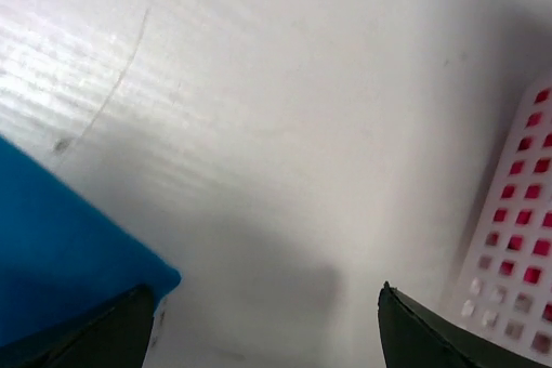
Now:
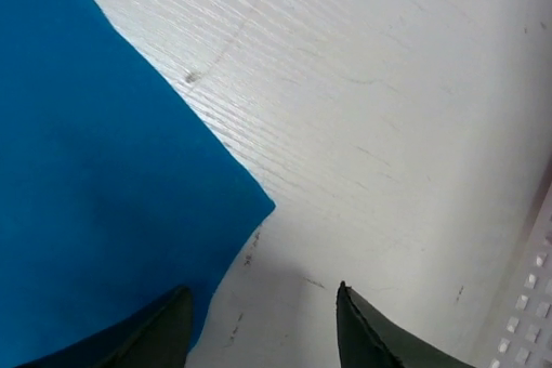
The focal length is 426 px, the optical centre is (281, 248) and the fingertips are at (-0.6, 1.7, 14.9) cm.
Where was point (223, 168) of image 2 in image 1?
[113, 246]
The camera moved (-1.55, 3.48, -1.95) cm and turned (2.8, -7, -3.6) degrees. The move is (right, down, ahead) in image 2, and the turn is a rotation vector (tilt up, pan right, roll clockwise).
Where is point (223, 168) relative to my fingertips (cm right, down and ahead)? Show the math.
In image 1: (113, 246)
Lens distortion: small
Corrected for the turn = (113, 246) rotated by (-2.8, 7, 3.6) degrees = (170, 258)
Disparity in y = 258 - 168 = 90 px
Pixels from centre = 258 - 248 = 10 px
Depth = (focal length × move down - pixels from centre × move ahead) / disparity = (426 × 3.48 - 10 × (-1.95)) / 90 = (1482.48 - (-19.5)) / 90 = 1501.98 / 90 = 16.7 cm
Right of the camera = (x - centre x) × depth / focal length = (223 - 281) × 16.7 / 426 = -2.3 cm
Down from the camera = (y - centre y) × depth / focal length = (168 - 248) × 16.7 / 426 = -3.1 cm
From the fingertips = (right, down, depth) - fingertips = (-2.3, -3.1, 16.7) - (-0.6, 1.7, 14.9) = (-1.7, -4.8, 1.8) cm
If I closed now, would that point be between the fingertips? no
